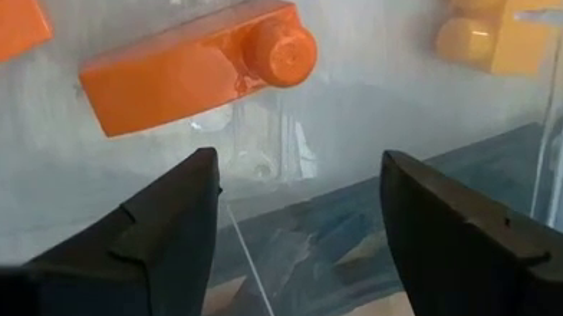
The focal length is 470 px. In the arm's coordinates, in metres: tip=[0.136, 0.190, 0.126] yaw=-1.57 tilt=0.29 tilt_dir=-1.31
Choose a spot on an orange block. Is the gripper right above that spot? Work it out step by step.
Orange block: pixel (243, 49)
Where the gripper would land: (223, 77)
Error right in the picture ≈ 0.008 m
Error up in the picture ≈ 0.010 m
Picture right, in the arm's axes = (cos(yaw), sin(yaw)) = (cos(-1.57), sin(-1.57)) = (0.001, -1.000)
Picture up, in the arm's axes = (-sin(yaw), cos(yaw)) = (1.000, 0.001)
Move = error right · picture right + error up · picture up = 0.008 · (0.001, -1.000) + 0.010 · (1.000, 0.001) = (0.010, -0.008) m
Target = tip + move = (0.136, 0.190) + (0.010, -0.008) = (0.146, 0.182) m
Distance to move = √(0.010² + (-0.008)²) = 0.013 m
Lined up (within 0.02 m)? 0.013 < 0.02, so yes
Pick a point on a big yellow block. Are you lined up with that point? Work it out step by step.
Big yellow block: pixel (486, 40)
Where the gripper would land: (223, 77)
Error right in the picture ≈ 0.157 m
Error up in the picture ≈ 0.003 m
Picture right, in the arm's axes = (cos(yaw), sin(yaw)) = (cos(-1.57), sin(-1.57)) = (0.001, -1.000)
Picture up, in the arm's axes = (-sin(yaw), cos(yaw)) = (1.000, 0.001)
Move = error right · picture right + error up · picture up = 0.157 · (0.001, -1.000) + 0.003 · (1.000, 0.001) = (0.003, -0.157) m
Target = tip + move = (0.136, 0.190) + (0.003, -0.157) = (0.139, 0.033) m
Distance to move = √(0.003² + (-0.157)²) = 0.157 m
Lined up (within 0.02 m)? 0.157 ≥ 0.02, so no
